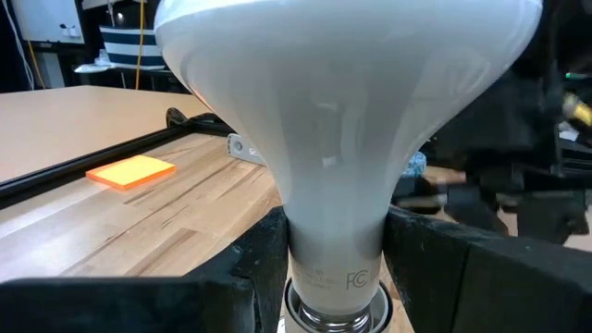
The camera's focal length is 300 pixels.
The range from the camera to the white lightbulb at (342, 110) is 63 millimeters.
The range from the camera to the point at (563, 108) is 163 millimeters.
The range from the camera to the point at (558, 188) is 182 millimeters.
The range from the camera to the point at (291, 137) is 71 millimeters.
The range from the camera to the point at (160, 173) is 386 millimeters.
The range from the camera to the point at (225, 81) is 65 millimeters.
